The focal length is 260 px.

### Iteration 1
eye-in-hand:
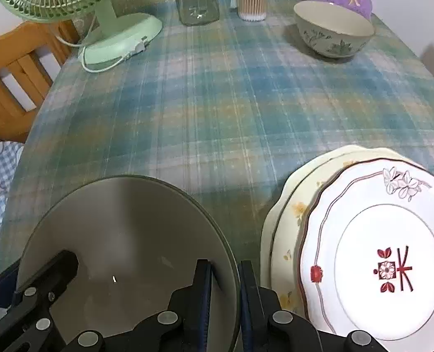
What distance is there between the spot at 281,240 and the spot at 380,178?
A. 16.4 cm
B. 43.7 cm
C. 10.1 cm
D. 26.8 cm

C

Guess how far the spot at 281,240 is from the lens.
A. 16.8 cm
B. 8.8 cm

A


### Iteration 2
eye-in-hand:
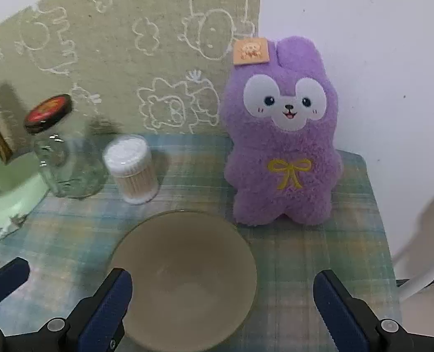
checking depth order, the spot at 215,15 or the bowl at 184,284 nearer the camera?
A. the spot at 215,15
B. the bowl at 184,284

B

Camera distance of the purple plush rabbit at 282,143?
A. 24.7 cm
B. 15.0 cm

A

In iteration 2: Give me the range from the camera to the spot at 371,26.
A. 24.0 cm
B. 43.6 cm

A


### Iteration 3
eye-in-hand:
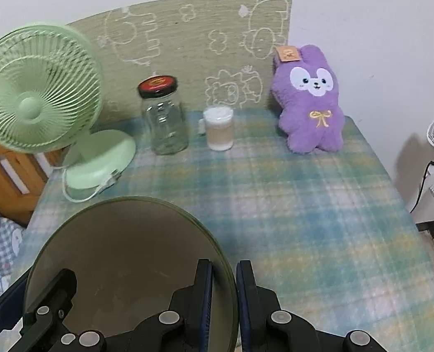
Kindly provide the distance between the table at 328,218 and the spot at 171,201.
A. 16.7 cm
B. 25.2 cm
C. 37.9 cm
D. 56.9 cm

B

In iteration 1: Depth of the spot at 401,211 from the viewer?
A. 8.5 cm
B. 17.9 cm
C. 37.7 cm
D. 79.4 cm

B

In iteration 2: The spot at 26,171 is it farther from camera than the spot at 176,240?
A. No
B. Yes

B

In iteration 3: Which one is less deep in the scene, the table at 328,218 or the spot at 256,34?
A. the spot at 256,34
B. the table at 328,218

B

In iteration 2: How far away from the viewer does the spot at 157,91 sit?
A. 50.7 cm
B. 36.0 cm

B

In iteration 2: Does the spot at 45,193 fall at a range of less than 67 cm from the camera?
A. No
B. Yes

B

